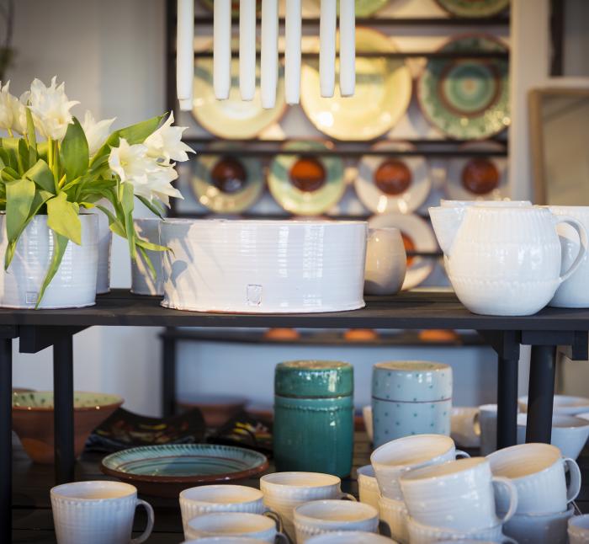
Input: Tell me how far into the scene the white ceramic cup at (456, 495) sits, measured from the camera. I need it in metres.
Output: ~1.536 m
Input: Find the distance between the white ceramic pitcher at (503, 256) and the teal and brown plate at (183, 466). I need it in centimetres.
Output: ~59.2 cm
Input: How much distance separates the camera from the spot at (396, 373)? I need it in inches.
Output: ~80.0 in
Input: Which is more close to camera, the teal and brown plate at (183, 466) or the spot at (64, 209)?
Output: the spot at (64, 209)
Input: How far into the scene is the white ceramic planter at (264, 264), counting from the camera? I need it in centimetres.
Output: ~170.4 cm
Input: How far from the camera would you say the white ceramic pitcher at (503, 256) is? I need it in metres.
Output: ~1.697 m
